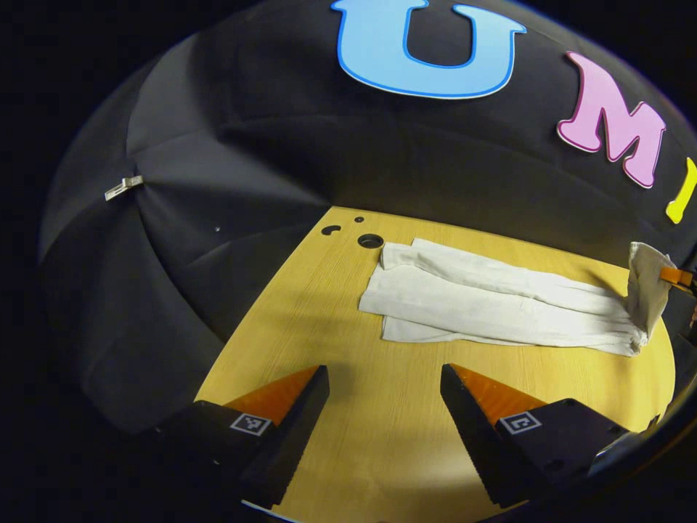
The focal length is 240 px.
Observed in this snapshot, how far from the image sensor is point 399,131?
35.7 centimetres

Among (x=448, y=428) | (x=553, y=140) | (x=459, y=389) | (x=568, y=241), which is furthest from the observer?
(x=568, y=241)

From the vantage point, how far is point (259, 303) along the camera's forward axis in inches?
13.97

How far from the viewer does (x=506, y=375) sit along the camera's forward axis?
0.228m

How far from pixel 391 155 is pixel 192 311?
694 millimetres

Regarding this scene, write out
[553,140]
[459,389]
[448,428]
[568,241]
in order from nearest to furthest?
[459,389]
[448,428]
[553,140]
[568,241]

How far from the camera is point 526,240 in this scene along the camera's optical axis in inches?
19.17

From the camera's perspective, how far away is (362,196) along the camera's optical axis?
0.550 m

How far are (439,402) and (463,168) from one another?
0.453 m

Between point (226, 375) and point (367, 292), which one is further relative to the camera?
point (367, 292)

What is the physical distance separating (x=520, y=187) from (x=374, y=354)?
457mm

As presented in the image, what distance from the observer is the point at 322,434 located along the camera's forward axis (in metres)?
0.189

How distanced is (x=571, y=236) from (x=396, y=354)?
0.578m

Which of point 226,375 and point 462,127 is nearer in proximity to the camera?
point 226,375

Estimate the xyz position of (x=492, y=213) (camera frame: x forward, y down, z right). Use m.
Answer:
(0.459, -0.131, 0.333)

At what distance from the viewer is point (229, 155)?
445 mm

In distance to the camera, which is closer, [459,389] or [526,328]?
[459,389]

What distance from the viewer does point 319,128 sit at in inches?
15.31

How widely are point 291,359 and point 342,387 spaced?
0.253 feet

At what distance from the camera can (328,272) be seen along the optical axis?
0.422 metres

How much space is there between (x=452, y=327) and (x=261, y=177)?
55.0 centimetres

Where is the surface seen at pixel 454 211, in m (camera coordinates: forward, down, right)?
(0.499, -0.137, 0.247)

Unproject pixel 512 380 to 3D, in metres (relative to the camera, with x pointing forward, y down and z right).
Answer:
(0.218, 0.188, 0.217)
